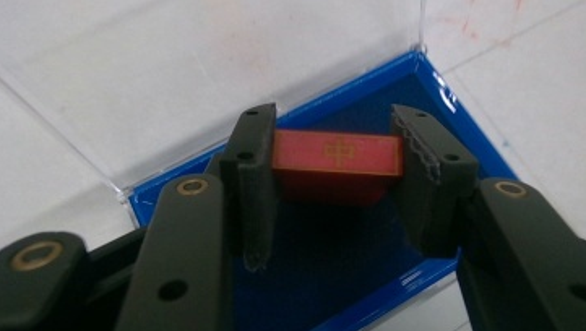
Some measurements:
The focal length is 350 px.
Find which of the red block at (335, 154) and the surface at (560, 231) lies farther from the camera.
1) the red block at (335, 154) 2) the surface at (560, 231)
1)
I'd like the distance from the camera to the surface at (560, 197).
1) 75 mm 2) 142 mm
2)
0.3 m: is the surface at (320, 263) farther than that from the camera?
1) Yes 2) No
2)
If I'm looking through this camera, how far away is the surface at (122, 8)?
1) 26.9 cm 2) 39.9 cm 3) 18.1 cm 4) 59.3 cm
3)
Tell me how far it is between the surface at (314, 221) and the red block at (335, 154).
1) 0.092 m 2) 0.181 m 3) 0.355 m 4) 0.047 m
4)
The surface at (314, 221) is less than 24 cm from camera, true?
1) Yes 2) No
1)
